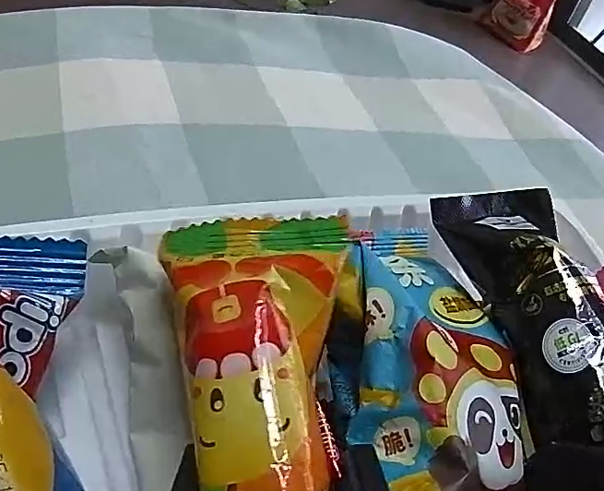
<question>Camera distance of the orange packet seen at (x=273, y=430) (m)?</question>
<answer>about 0.101 meters</answer>
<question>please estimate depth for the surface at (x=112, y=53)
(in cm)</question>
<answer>about 27.6 centimeters</answer>
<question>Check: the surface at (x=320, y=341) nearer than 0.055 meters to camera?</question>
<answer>no</answer>
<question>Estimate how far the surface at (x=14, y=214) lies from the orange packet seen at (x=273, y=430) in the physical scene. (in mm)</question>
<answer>about 146 millimeters</answer>
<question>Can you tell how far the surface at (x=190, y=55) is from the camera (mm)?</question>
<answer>about 293 millimeters</answer>
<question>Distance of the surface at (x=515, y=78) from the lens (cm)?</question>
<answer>about 171.9 centimeters</answer>
